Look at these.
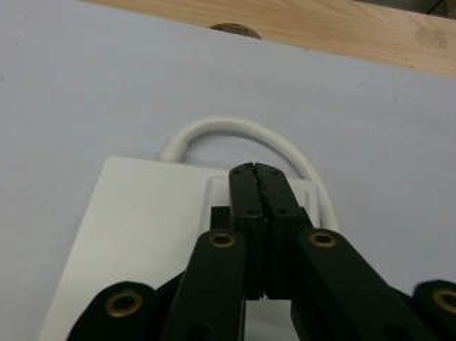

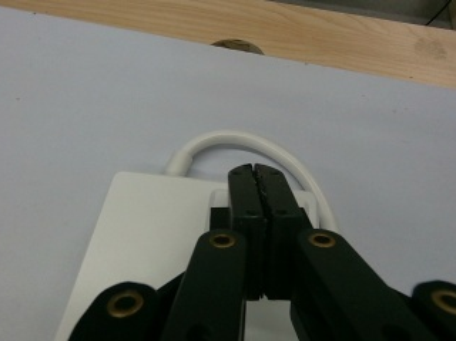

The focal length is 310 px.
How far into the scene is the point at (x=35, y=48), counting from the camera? 0.209m
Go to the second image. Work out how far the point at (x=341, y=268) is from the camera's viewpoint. 0.061m
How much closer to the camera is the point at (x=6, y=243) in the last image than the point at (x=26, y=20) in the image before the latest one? 0.063m
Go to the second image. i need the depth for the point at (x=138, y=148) 0.167m
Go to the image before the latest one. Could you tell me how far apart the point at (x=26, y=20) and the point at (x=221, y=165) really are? 0.169m
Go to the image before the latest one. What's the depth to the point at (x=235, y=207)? 0.080m
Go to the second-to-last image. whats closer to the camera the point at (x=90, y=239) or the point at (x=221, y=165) The point at (x=90, y=239)
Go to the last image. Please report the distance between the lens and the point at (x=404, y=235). 0.143m
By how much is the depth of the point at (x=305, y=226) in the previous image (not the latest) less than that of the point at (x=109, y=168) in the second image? 0.083m
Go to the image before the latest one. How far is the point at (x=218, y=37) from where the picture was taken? 0.199m
